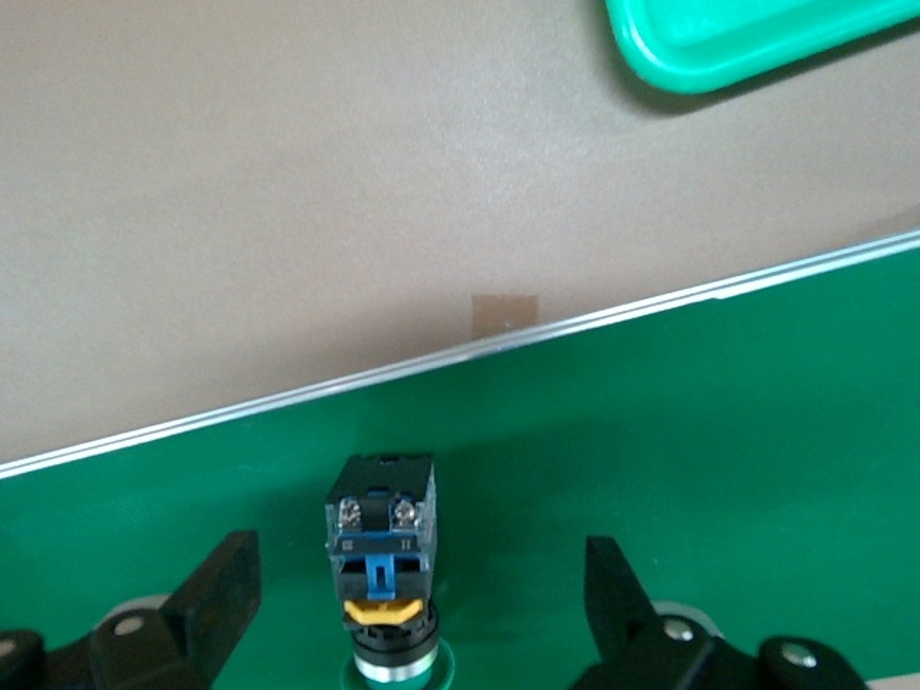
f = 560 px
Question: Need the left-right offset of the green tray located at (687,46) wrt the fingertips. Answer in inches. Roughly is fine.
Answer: For the green tray located at (687,46): 4 in to the right.

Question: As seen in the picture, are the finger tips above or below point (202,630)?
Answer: In the picture, the finger tips are above point (202,630).

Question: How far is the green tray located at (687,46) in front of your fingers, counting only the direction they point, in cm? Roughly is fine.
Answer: 7 cm more.

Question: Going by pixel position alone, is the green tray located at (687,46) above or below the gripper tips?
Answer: The green tray located at (687,46) appears above the gripper tips in the image.

